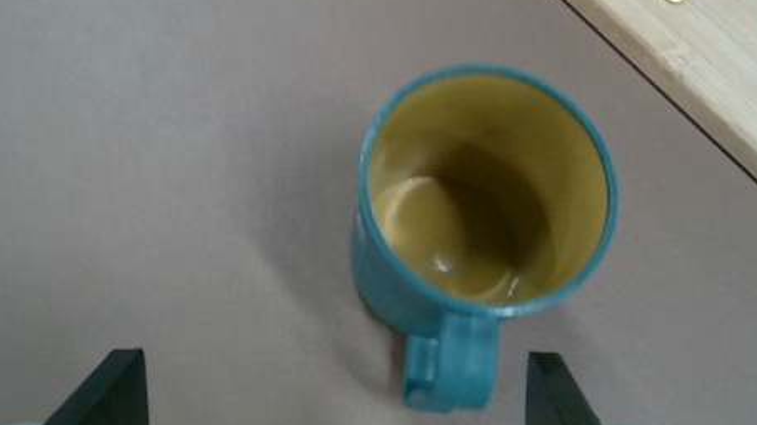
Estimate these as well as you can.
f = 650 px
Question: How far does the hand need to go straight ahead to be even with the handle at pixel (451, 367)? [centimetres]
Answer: 2.5 cm.

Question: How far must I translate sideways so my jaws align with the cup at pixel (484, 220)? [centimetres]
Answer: 5.9 cm right.

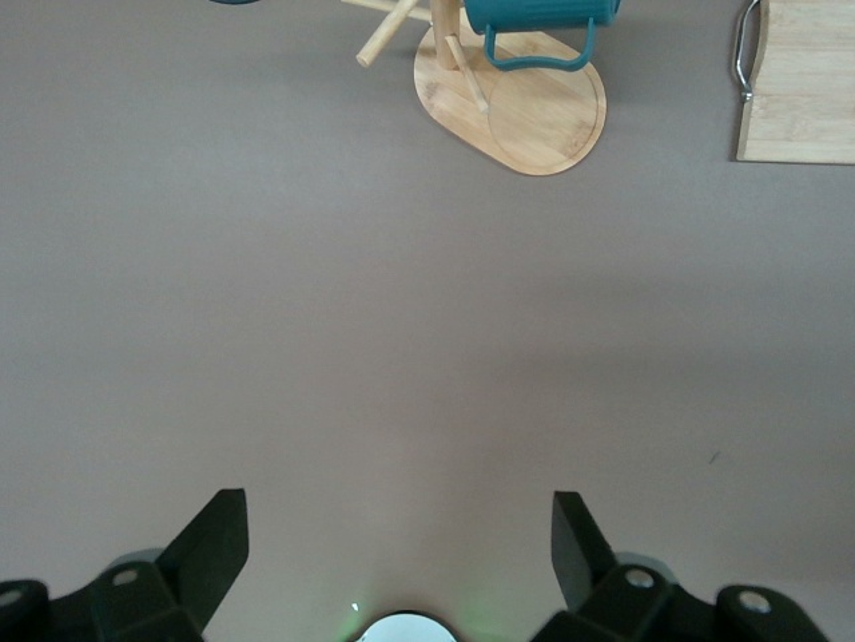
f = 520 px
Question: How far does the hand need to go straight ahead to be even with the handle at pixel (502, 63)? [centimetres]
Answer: 25.7 cm.

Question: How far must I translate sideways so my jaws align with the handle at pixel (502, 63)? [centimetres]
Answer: 6.5 cm right.

